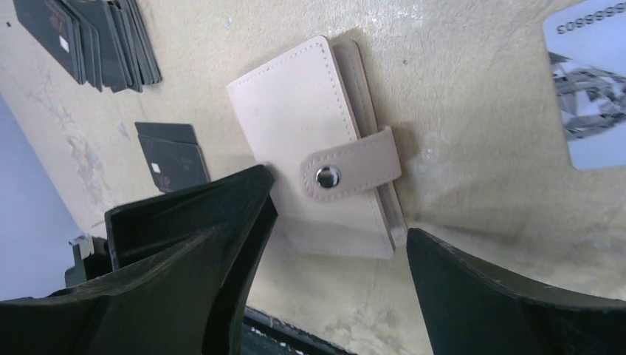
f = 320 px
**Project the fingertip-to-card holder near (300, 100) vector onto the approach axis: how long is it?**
Around 2 in forward.

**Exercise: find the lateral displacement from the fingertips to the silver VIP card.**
Looks like 3 in to the right.

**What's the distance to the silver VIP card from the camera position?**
Looks like 4 in.

